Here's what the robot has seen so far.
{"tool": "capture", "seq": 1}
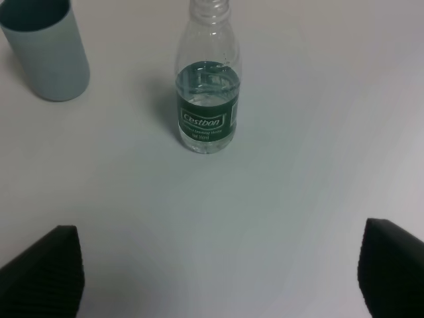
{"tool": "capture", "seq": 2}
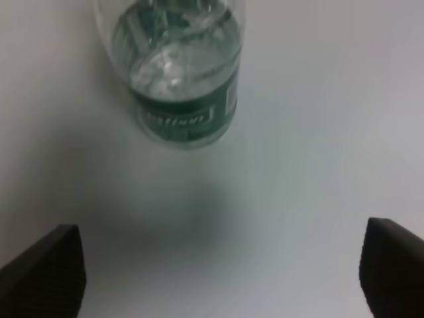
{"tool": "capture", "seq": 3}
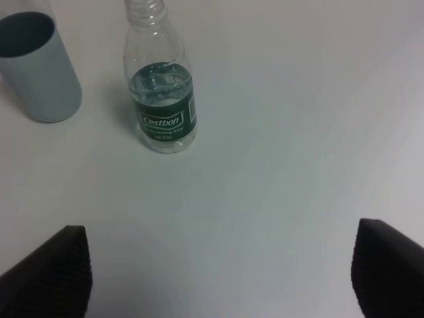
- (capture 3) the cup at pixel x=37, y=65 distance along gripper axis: 0.30 m
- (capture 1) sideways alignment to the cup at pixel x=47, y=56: Left by 0.16 m
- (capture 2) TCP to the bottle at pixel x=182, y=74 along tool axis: 0.06 m
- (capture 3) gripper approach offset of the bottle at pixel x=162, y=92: 0.25 m
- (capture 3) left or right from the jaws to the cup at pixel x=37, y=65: Left
